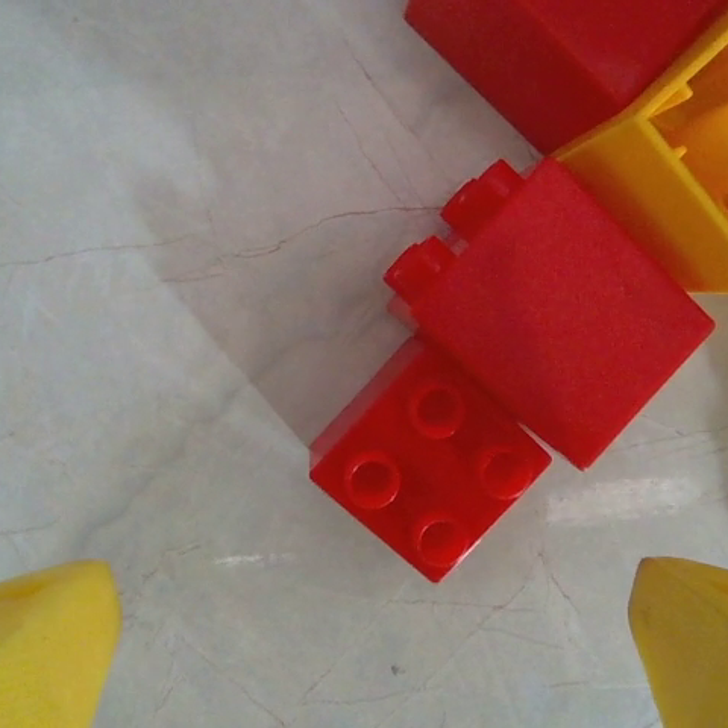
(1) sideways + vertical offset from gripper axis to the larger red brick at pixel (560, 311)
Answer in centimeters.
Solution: right 2.8 centimeters and up 4.0 centimeters
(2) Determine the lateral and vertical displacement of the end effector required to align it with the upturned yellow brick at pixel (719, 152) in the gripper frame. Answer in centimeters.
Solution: right 4.8 centimeters and up 6.3 centimeters
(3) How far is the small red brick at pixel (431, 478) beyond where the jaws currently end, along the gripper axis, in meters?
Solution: 0.015 meters
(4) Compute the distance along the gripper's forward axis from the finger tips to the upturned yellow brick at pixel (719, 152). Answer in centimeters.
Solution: 1.8 centimeters
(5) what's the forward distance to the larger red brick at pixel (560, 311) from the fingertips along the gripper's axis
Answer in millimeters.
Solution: 16 millimeters
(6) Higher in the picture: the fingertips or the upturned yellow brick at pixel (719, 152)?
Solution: the upturned yellow brick at pixel (719, 152)
